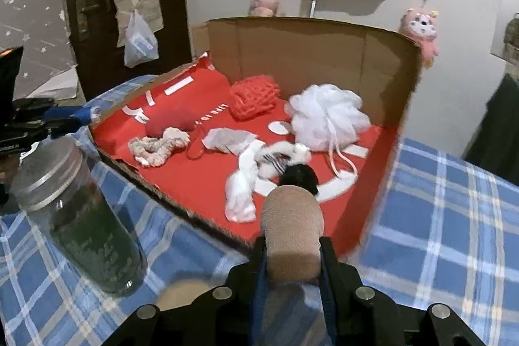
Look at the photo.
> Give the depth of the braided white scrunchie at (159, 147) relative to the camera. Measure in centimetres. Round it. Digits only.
28
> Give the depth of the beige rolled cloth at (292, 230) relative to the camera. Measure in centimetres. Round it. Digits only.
11
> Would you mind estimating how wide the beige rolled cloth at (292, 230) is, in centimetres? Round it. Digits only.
3
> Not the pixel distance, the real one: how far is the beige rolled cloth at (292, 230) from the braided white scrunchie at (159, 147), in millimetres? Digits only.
253
